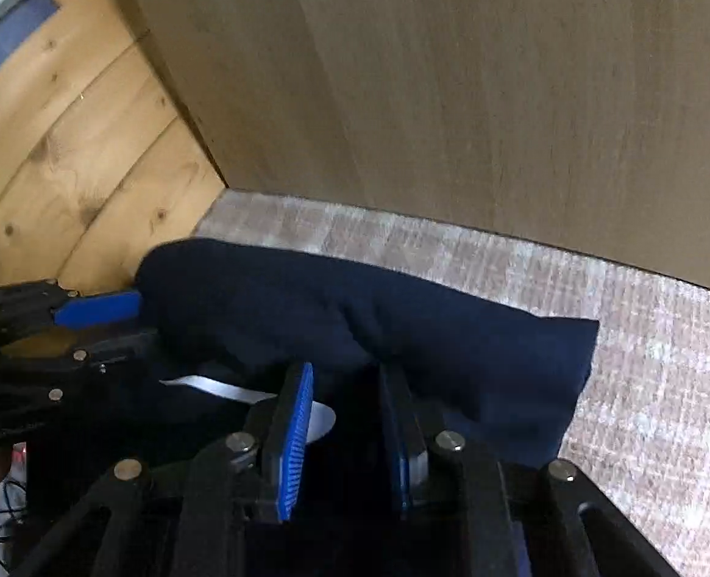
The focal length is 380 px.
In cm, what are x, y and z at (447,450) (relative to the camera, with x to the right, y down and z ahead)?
(2.1, 3.7, 7.9)

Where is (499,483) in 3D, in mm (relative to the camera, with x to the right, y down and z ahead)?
(30, 41, 67)

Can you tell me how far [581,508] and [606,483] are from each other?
0.177m

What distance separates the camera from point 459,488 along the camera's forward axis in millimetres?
69

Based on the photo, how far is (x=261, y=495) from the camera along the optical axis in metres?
0.069

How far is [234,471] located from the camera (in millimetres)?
73

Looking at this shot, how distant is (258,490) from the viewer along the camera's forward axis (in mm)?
71

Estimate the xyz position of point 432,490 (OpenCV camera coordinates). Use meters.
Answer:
(0.017, 0.044, 0.072)

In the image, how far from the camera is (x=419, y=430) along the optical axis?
0.087 m

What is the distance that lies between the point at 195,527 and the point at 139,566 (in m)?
0.015

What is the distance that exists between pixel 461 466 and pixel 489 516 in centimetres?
1.6

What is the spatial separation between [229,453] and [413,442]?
4.3cm

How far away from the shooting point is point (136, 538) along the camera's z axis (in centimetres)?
5.3

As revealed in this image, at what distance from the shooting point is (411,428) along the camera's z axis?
0.287ft

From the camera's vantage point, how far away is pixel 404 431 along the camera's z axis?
8.7 cm

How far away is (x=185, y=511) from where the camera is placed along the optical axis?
2.32 inches

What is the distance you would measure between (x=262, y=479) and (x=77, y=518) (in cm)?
4.4

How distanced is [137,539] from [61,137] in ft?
1.122
